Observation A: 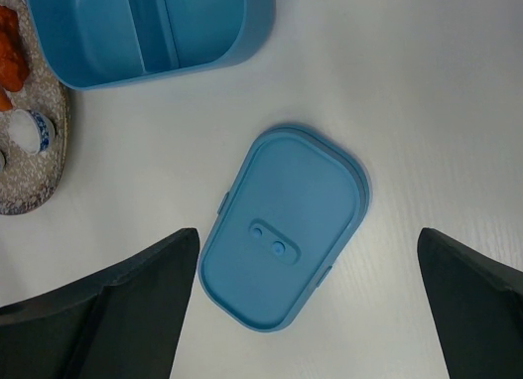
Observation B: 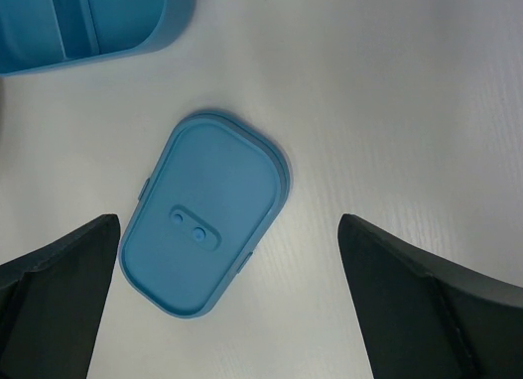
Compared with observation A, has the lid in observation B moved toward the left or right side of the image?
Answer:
left
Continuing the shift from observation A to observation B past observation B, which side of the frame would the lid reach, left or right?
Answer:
left
